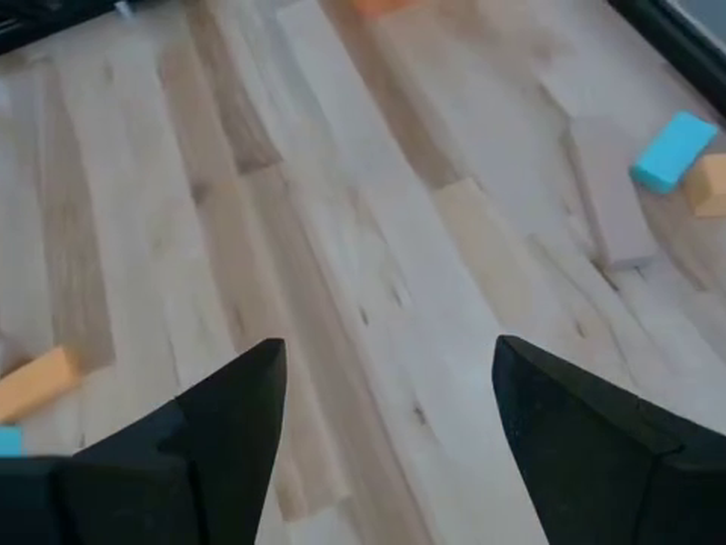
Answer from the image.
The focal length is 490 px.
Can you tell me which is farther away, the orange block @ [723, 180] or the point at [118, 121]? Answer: The point at [118, 121] is more distant.
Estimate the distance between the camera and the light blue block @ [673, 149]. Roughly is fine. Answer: Somewhere near 14 inches.
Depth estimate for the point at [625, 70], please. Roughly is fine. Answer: Around 16 inches.
